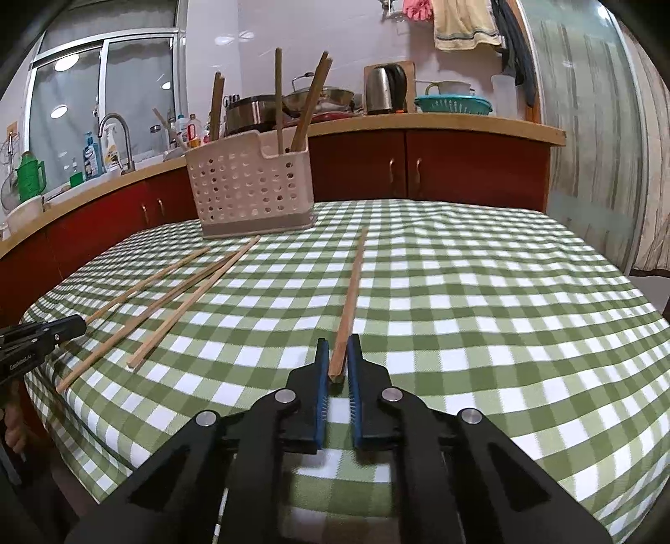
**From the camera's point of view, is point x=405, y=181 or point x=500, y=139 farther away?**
Point x=405, y=181

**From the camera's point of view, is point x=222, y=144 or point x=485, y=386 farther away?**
Point x=222, y=144

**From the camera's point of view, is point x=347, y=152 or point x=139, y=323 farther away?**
Point x=347, y=152

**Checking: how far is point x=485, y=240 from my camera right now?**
Approx. 25.9 cm

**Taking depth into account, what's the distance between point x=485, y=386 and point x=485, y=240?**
Approx. 21.0 cm

